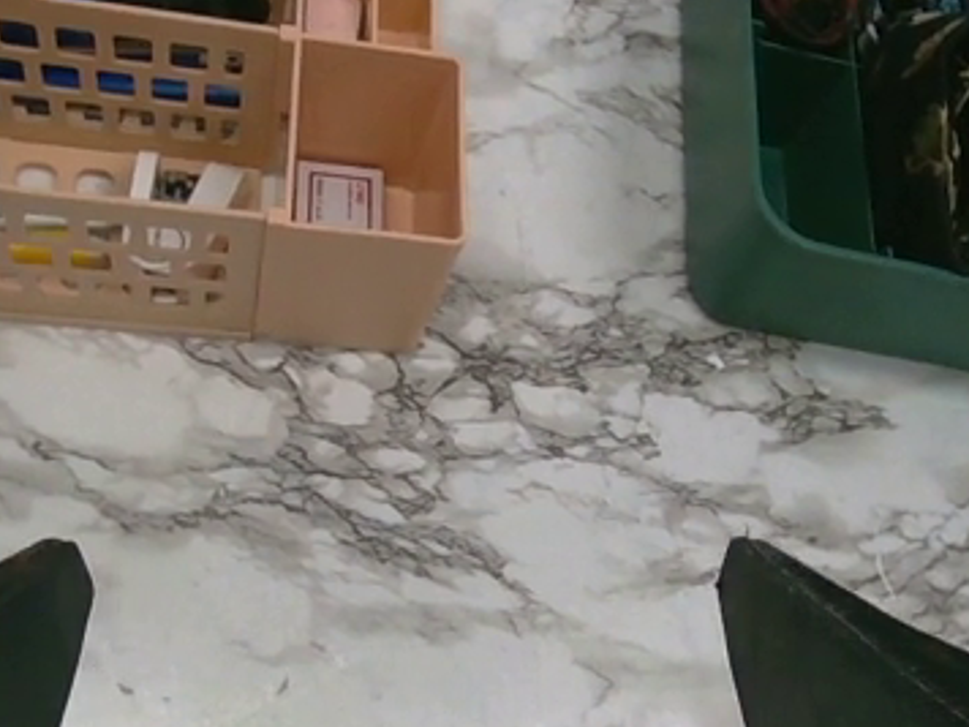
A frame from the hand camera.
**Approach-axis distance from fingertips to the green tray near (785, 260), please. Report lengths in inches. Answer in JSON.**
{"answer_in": 9.8}

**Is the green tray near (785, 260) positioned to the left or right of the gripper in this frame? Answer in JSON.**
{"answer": "right"}

